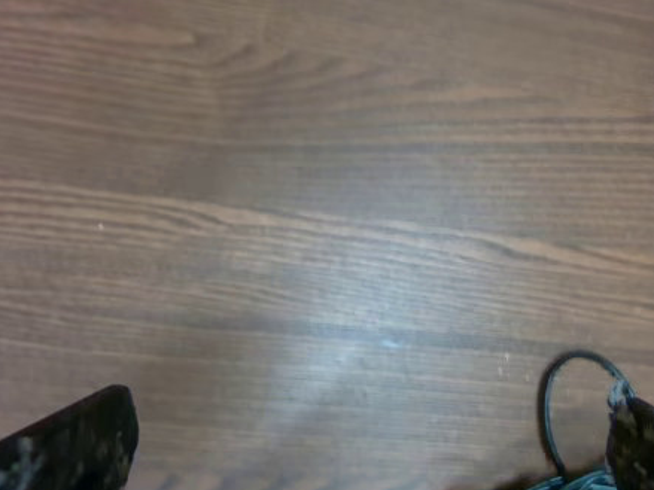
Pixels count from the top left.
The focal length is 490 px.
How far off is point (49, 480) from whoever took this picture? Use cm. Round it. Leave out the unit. 8
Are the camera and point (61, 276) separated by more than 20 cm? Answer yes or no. yes
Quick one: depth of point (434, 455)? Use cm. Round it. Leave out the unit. 30
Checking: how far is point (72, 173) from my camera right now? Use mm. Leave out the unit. 318
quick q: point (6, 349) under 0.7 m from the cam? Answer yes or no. yes
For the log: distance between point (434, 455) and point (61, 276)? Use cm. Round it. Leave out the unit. 25
